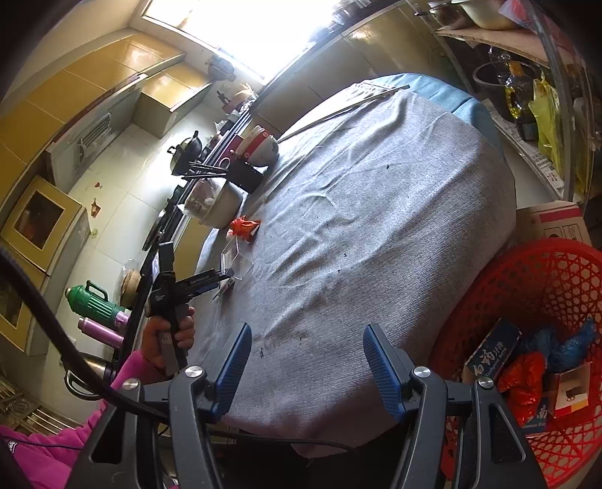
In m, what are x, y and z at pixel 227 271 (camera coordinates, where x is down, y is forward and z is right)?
(0.012, 0.432, -0.149)

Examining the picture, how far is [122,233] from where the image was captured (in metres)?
1.087

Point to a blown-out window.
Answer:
(241, 34)

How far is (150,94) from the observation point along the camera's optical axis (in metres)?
1.039

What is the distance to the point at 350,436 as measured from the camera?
17.1 cm

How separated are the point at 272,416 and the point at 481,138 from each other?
36.5 centimetres

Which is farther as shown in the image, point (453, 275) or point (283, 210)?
point (283, 210)

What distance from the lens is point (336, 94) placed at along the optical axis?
571 millimetres

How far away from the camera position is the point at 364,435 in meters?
0.170

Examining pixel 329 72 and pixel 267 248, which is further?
pixel 329 72

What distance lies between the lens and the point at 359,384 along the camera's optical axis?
166 millimetres

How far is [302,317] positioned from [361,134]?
0.313 meters

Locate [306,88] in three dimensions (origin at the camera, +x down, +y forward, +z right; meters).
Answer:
(-1.174, 1.208, 0.011)

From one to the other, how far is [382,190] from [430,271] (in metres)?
0.129

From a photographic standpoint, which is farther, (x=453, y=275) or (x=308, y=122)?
(x=308, y=122)

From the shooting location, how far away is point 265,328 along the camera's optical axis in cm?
30.0

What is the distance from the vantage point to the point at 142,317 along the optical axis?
0.653 meters

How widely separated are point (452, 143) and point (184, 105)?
1956mm
